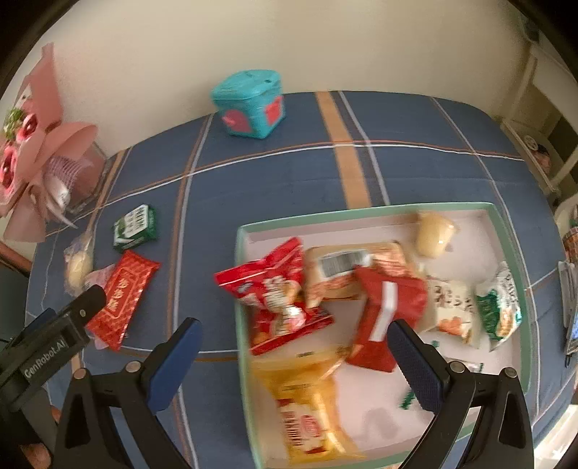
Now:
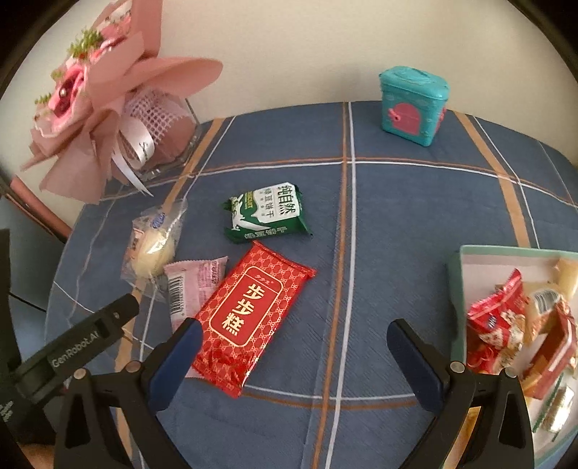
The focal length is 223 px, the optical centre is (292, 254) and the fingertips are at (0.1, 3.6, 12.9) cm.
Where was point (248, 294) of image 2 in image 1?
[119, 285]
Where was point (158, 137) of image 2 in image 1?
[70, 187]
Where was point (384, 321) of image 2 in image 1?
[201, 293]
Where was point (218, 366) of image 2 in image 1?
[106, 332]
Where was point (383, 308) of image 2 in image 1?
[201, 283]
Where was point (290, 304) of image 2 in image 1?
[143, 288]
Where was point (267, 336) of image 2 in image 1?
[130, 310]
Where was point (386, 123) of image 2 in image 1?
[229, 129]
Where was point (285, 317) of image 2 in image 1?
[141, 297]
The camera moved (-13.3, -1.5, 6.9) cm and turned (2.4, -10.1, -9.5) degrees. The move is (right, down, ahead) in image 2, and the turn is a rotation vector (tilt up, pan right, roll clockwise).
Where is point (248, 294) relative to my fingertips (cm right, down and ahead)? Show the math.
Same point in image 1: (119, 285)
Lens distortion: too large to triangulate
Estimated depth ≈ 16.0 cm
Right of the camera ≈ -3.3 cm
Down from the camera ≈ 3.0 cm
Offset = (right, down, depth) − fingertips = (-3.3, 3.0, 16.0) − (0.1, 3.6, 12.9) = (-3.4, -0.6, 3.1) cm
Would closing now pinch that exact spot? no
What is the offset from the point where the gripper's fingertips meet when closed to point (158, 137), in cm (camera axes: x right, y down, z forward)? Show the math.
Same point in image 1: (70, 187)
Lens distortion: too large to triangulate
Estimated depth ≈ 19.4 cm
Right of the camera ≈ -15.3 cm
Down from the camera ≈ -13.3 cm
Offset = (right, down, depth) − fingertips = (-15.3, -13.3, 19.4) − (0.1, 3.6, 12.9) = (-15.4, -16.9, 6.5) cm
Would closing now pinch that exact spot? no
